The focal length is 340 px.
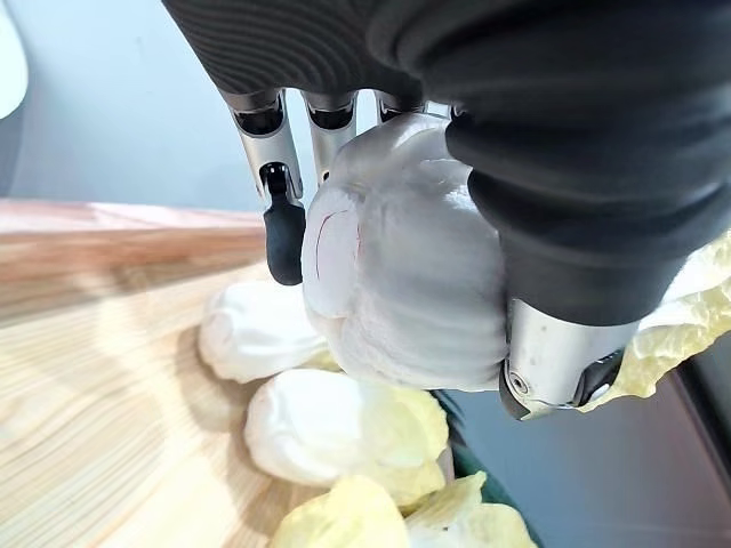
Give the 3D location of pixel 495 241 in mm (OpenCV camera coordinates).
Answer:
(29, -10, 82)

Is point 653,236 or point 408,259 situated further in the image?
point 408,259

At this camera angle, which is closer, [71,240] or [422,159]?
[422,159]

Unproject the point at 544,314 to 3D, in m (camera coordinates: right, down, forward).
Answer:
(0.035, 0.006, 0.070)

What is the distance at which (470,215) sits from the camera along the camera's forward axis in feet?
0.275

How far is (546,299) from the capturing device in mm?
67

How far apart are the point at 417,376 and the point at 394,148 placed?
2.68 inches

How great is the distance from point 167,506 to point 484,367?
0.189m

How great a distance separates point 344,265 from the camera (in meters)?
0.105

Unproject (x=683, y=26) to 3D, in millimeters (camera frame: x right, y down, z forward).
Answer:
(33, -28, 36)

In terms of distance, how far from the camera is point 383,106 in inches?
4.70

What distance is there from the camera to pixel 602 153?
0.146 ft

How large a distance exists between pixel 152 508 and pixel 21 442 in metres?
0.067

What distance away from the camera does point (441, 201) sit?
87 millimetres

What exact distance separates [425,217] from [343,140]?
0.246 feet

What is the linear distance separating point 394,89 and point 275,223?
7.3 cm

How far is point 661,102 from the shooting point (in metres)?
0.040

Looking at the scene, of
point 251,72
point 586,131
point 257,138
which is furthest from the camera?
point 257,138

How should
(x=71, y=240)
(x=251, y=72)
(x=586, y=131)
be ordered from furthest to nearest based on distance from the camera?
(x=71, y=240), (x=251, y=72), (x=586, y=131)

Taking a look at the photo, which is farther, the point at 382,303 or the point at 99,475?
the point at 99,475

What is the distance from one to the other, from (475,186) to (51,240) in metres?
0.219

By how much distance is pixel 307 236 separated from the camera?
0.120 m

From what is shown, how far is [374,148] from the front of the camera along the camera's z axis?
0.104m
